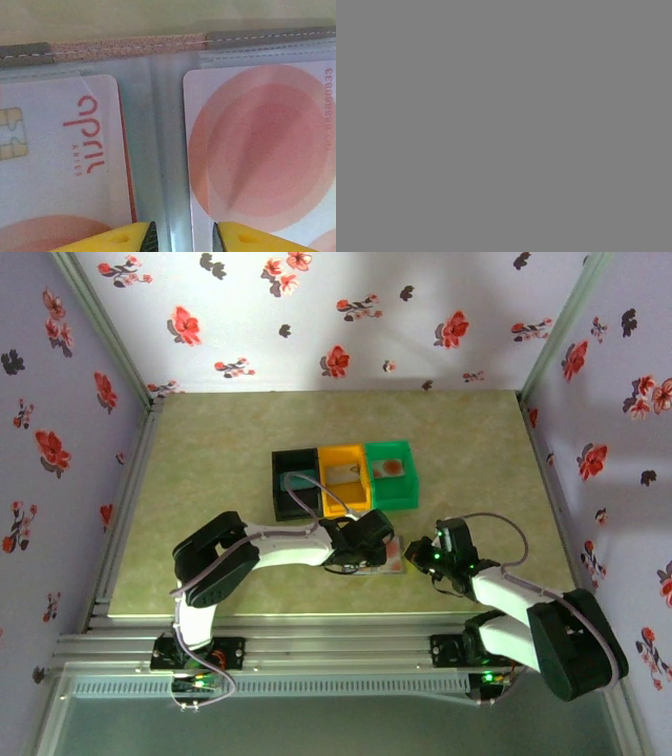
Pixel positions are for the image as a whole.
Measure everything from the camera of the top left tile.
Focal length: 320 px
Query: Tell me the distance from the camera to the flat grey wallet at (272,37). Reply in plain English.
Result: About 105mm.
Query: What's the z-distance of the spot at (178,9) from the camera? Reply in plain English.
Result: I'd estimate 95mm.
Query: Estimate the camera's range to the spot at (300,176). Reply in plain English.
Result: Roughly 107mm.
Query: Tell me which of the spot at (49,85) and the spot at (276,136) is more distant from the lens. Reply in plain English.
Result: The spot at (276,136).
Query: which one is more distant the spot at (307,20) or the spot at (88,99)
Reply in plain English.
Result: I'd go with the spot at (307,20).
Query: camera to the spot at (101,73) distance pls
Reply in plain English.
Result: Maybe 89mm.
